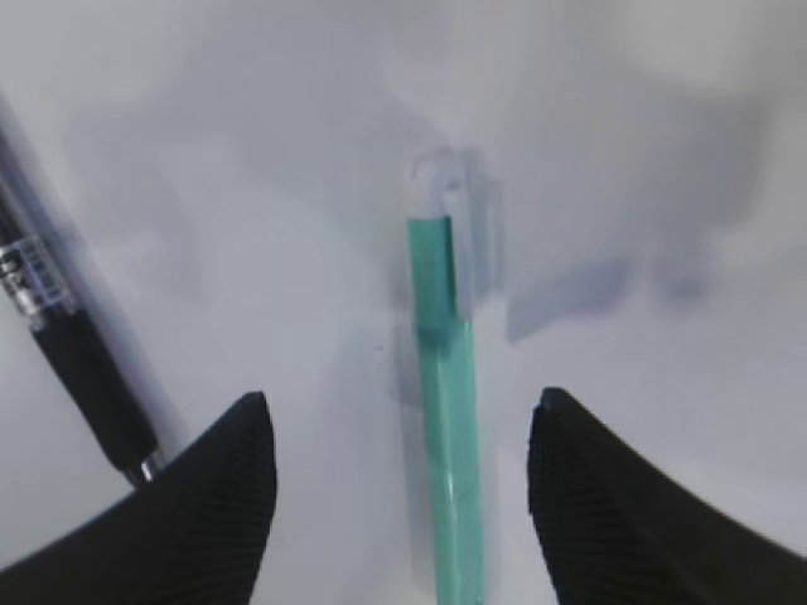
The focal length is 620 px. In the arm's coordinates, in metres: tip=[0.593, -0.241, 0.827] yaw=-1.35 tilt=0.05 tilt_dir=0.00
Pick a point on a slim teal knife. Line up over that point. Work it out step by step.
Slim teal knife: at (448, 380)
Spot straight below the gripper: (396, 333)
Gap right in the picture ≈ 0.012 m
Gap up in the picture ≈ -0.007 m
Picture right, in the arm's axes = (cos(yaw), sin(yaw)) = (cos(-1.35), sin(-1.35)) = (0.219, -0.976)
Picture up, in the arm's axes = (-sin(yaw), cos(yaw)) = (0.976, 0.219)
Move = gap right * picture right + gap up * picture up = 0.012 * (0.219, -0.976) + (-0.007) * (0.976, 0.219) = (-0.004, -0.013) m
Goal = tip + move = (0.593, -0.241) + (-0.004, -0.013) = (0.589, -0.254) m
Distance to move = sqrt((-0.004)^2 + (-0.013)^2) = 0.014 m
Already lined up (within 0.02 m)? 0.014 < 0.02, so yes
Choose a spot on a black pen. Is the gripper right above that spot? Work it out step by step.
Black pen: at (69, 366)
Spot straight below the gripper: (396, 333)
Gap right in the picture ≈ -0.075 m
Gap up in the picture ≈ -0.004 m
Picture right, in the arm's axes = (cos(yaw), sin(yaw)) = (cos(-1.35), sin(-1.35)) = (0.219, -0.976)
Picture up, in the arm's axes = (-sin(yaw), cos(yaw)) = (0.976, 0.219)
Move = gap right * picture right + gap up * picture up = -0.075 * (0.219, -0.976) + (-0.004) * (0.976, 0.219) = (-0.020, 0.072) m
Goal = tip + move = (0.593, -0.241) + (-0.020, 0.072) = (0.573, -0.169) m
Distance to move = sqrt((-0.020)^2 + 0.072^2) = 0.075 m
Lined up (within 0.02 m)? 0.075 >= 0.02, so no
